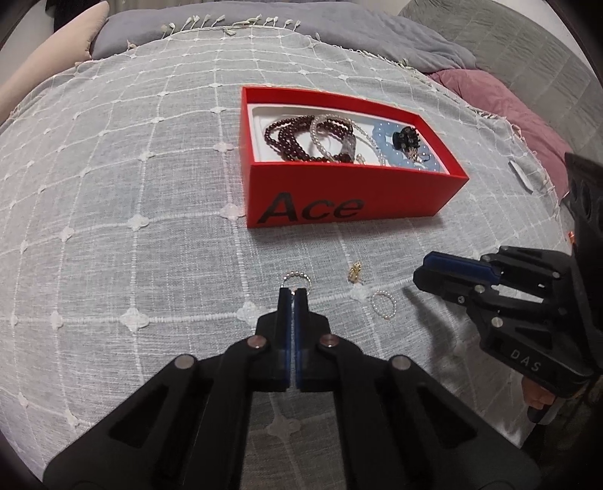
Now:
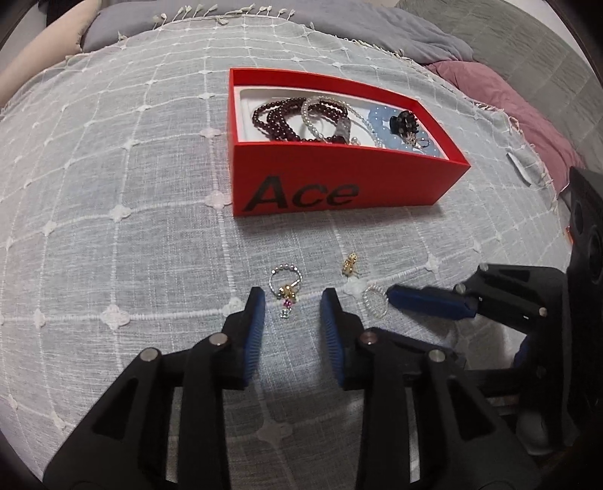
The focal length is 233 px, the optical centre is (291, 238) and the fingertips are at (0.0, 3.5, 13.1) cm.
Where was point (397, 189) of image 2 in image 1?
[399, 202]
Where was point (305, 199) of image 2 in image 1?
[314, 212]
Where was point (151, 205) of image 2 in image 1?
[168, 216]
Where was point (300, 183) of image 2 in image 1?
[309, 198]
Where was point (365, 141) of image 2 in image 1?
[369, 157]
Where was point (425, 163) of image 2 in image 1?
[425, 178]
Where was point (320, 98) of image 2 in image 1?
[328, 117]
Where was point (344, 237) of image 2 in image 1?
[349, 247]
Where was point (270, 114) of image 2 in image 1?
[281, 132]
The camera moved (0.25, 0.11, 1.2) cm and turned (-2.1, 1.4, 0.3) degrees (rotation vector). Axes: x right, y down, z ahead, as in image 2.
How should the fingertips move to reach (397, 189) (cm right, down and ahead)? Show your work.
In image 1: (399, 202)
Lens distortion: small
Corrected for the turn = (399, 202) rotated by (2.1, -1.4, -0.3) degrees = (393, 193)
Shift in x = 393 − 397 = -4 px, too small to triangulate
Estimated depth ≈ 15.0 cm
Right of the camera ≈ 7.4 cm
Down from the camera ≈ -3.4 cm
From the fingertips = (right, down, depth) − fingertips = (7.4, -3.4, 15.0) − (0.0, 3.5, 13.1) = (7.4, -6.9, 1.9) cm
If I closed now, would that point be between the fingertips? no
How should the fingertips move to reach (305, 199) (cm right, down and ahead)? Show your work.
In image 1: (314, 212)
Lens distortion: small
Corrected for the turn = (314, 212) rotated by (2.1, -1.4, -0.3) degrees = (308, 203)
Shift in y = 203 − 199 = 4 px, too small to triangulate
Estimated depth ≈ 13.9 cm
Right of the camera = (x − centre x) × depth ÷ focal length = (305 − 291) × 13.9 ÷ 233 = 0.8 cm
Down from the camera = (y − centre y) × depth ÷ focal length = (199 − 238) × 13.9 ÷ 233 = -2.3 cm
From the fingertips = (right, down, depth) − fingertips = (0.8, -2.3, 13.9) − (0.0, 3.5, 13.1) = (0.8, -5.8, 0.8) cm
If I closed now, would that point be between the fingertips? no
